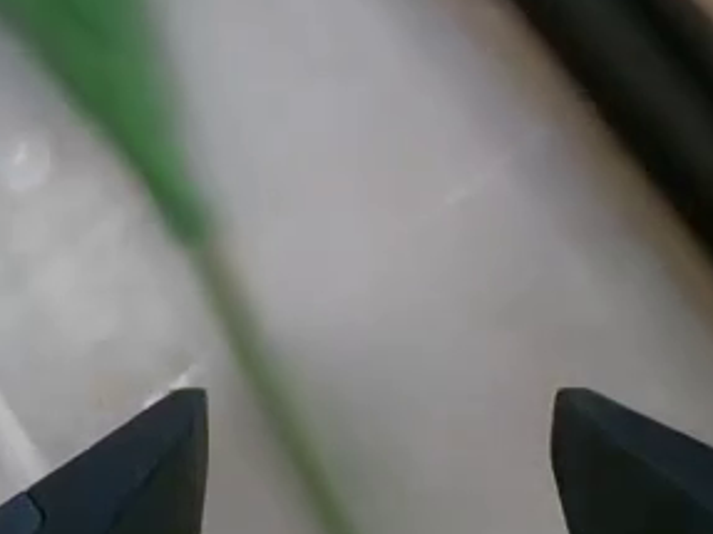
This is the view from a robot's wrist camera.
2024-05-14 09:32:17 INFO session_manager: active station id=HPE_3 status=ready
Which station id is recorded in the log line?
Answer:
HPE_3
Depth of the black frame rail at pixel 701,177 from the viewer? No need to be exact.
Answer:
about 0.15m
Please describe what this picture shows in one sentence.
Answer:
The picture is a blurry close-up of a green, stem-like object lying across a pale, slightly shiny surface, with a black bar at the upper right and two gripper fingers at the bottom.
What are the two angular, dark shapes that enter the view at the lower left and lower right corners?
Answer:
The gripper's fingers
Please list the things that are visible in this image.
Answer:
Green object with thin stem, black bar, pale surface, gripper fingers
